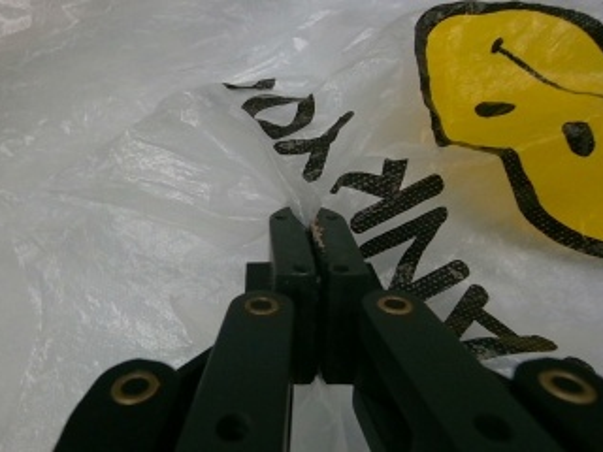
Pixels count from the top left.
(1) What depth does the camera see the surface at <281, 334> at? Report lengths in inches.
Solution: Approx. 2.5 inches
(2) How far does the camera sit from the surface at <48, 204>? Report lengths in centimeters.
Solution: Approx. 17.7 centimeters
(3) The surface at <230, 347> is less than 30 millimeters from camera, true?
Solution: No
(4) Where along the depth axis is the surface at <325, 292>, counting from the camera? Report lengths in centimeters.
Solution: Approx. 8.1 centimeters
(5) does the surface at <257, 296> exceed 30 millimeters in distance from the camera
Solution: Yes
